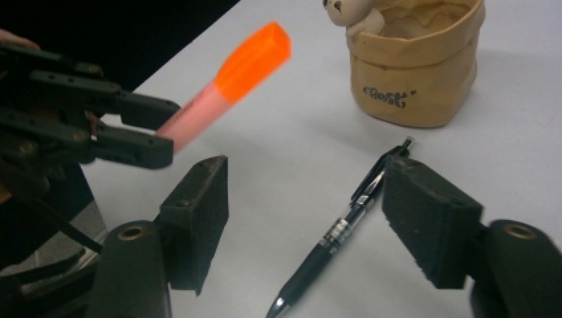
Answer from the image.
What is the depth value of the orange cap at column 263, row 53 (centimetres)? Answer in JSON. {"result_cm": 13.5}
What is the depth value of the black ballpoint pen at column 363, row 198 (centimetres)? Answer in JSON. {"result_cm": 18.5}
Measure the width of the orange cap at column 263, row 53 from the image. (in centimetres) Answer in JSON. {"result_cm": 2.0}
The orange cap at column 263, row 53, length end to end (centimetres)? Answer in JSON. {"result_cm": 4.3}
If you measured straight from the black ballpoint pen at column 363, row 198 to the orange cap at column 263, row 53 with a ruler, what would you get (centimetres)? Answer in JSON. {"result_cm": 10.9}
